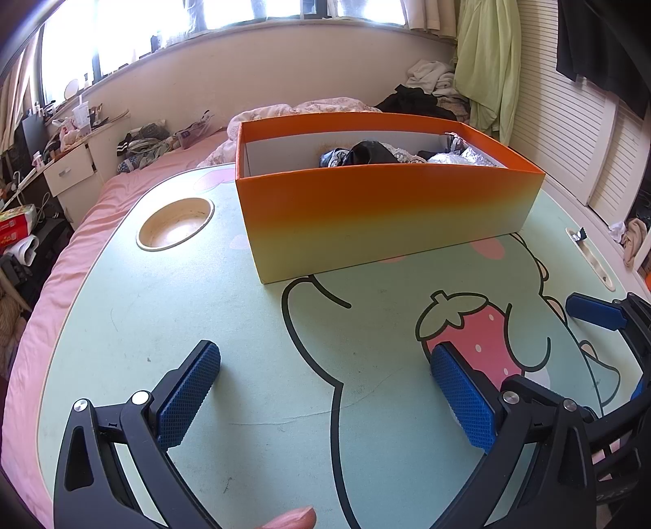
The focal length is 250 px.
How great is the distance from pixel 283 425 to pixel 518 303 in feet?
0.536

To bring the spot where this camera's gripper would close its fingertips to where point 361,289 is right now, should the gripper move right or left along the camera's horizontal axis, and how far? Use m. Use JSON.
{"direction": "right", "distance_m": 0.022}

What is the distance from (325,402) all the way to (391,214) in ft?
0.330

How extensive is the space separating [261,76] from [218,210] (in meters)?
1.198

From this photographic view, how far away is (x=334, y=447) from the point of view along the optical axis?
86 mm

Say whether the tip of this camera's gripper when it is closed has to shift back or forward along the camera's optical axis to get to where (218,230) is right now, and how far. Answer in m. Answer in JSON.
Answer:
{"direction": "forward", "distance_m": 0.054}

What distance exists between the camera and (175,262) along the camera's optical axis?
160 millimetres

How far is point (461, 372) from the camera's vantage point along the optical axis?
0.261 feet

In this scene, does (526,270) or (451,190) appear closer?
(451,190)

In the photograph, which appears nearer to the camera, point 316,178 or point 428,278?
point 316,178

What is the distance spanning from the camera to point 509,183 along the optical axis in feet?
0.443

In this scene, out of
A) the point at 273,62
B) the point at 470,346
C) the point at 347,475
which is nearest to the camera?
the point at 347,475

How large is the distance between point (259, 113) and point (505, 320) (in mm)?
732

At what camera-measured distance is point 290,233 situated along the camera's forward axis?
0.124m

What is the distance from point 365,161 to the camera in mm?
124

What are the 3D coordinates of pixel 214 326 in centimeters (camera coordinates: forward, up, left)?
(12.6, -2.9, 6.0)

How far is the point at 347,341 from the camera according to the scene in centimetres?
12.2

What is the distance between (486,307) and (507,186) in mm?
89

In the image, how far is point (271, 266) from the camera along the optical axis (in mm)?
137

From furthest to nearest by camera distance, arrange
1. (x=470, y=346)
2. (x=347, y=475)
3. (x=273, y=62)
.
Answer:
(x=273, y=62) > (x=470, y=346) > (x=347, y=475)

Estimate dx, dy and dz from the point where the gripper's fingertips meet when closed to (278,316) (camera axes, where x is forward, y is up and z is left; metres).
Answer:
(0.001, 0.012, 0.024)

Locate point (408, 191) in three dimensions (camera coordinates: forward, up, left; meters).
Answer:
(0.121, 0.043, -0.044)

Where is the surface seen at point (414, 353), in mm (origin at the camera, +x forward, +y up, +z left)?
(115, -41, -45)

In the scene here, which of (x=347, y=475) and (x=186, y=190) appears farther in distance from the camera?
(x=186, y=190)

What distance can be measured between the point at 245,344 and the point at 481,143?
0.931 feet

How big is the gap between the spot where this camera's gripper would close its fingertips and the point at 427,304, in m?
0.063

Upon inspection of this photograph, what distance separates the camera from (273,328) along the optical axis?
0.126 m
